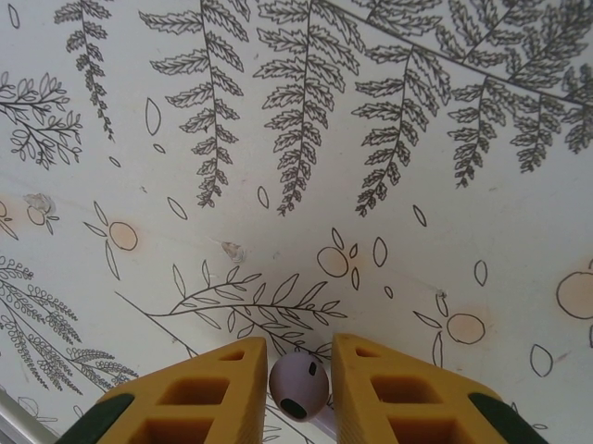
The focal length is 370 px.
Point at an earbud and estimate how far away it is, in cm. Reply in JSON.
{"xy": [299, 383], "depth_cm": 8.6}
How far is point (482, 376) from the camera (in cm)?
8.7
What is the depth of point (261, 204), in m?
0.086
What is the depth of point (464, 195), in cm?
7.5
